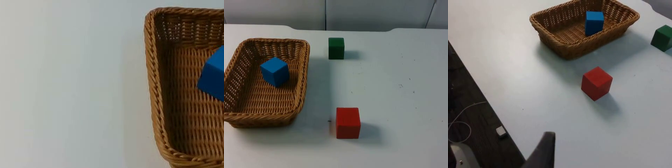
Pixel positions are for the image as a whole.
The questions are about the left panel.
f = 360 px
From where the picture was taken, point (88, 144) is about 473 millimetres away.
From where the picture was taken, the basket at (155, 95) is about 454 millimetres away.
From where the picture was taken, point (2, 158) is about 450 millimetres away.
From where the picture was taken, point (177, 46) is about 611 millimetres away.
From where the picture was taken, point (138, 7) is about 707 millimetres away.
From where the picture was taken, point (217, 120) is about 502 millimetres away.
